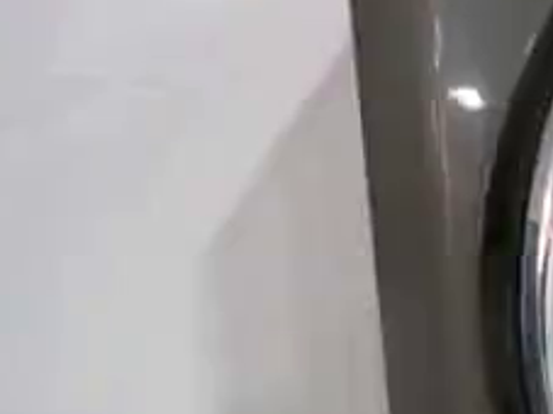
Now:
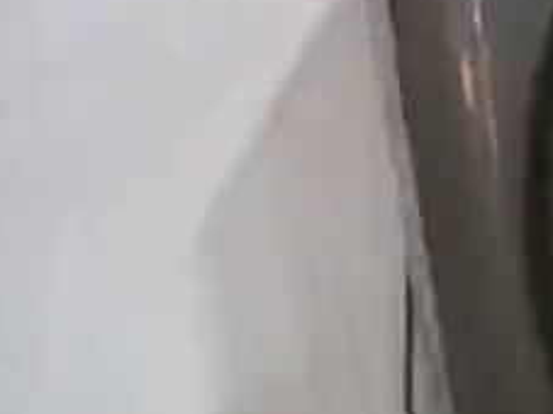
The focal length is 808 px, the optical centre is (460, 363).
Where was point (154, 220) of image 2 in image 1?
[158, 231]
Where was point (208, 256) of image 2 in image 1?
[209, 270]
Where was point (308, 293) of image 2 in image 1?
[306, 312]
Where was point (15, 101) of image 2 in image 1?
[30, 107]
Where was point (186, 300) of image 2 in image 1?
[185, 313]
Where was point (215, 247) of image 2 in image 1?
[217, 261]
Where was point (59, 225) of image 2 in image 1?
[65, 231]
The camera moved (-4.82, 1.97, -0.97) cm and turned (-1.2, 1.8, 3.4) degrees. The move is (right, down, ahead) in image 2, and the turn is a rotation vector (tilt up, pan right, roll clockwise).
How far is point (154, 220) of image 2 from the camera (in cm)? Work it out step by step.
Match in image 1: (158, 231)
Lens distortion: small
With the camera's turn undone = (158, 231) rotated by (1.2, -1.8, -3.4) degrees = (120, 231)
Disparity in x = 120 - 154 = -34 px
Pixels from centre = 120 - 460 = -340 px
Depth = (focal length × move right - pixels from centre × move ahead) / disparity = (808 × (-4.82) - (-340) × (-0.97)) / (-34) = (-3894.56 - 329.8) / (-34) = -4224.36 / (-34) = 124.2 cm
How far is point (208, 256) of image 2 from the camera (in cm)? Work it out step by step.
Match in image 1: (209, 270)
Lens distortion: small
With the camera's turn undone = (209, 270) rotated by (1.2, -1.8, -3.4) degrees = (175, 268)
Disparity in x = 175 - 208 = -33 px
Pixels from centre = 175 - 460 = -285 px
Depth = (focal length × move right - pixels from centre × move ahead) / disparity = (808 × (-4.82) - (-285) × (-0.97)) / (-33) = (-3894.56 - 276.45) / (-33) = -4171.01 / (-33) = 126.4 cm
